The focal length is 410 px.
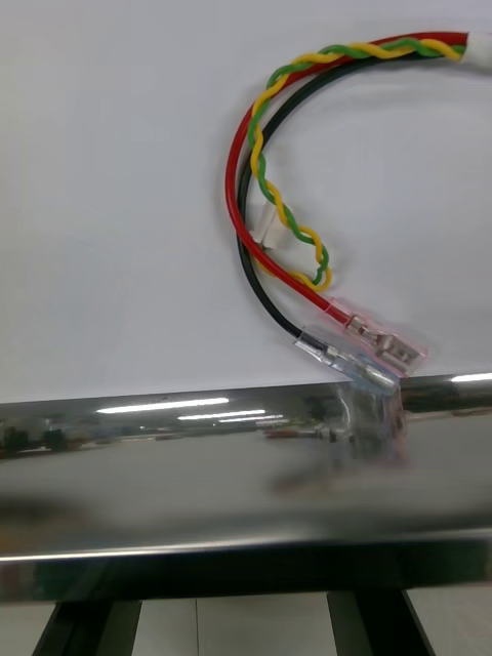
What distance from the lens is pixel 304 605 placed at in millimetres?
105

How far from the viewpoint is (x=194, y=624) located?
10.8 cm

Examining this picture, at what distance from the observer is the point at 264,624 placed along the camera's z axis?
10.7 centimetres

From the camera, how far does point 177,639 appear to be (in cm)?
11.0

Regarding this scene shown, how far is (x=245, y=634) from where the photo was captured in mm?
108

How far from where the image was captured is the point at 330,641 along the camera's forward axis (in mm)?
108

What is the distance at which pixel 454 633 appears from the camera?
0.103 m

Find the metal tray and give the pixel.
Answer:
[206,482]

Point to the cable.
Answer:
[245,195]
